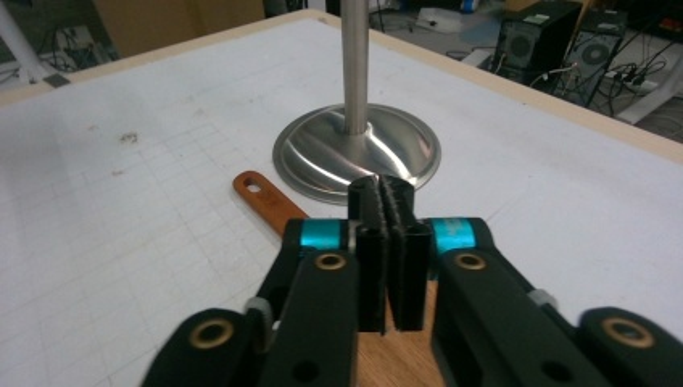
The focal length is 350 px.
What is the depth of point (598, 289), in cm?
20.3
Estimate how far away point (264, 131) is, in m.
0.346
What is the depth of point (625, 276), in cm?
20.8
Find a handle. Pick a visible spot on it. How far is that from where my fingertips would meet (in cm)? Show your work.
Where the fingertips would meet: pixel (368, 220), depth ≈ 11.2 cm
Handle: pixel (263, 194), depth ≈ 26.7 cm
Forward = object depth - fingertip depth = 26.7 - 11.2 = 15.5 cm
Right of the fingertips ≈ -6.8 cm
Down from the fingertips ≈ -0.8 cm
Total distance = sqrt(forward^2 + right^2 + down^2) = sqrt(15.5^2 + (-6.8)^2 + (-0.8)^2) = 16.9 cm
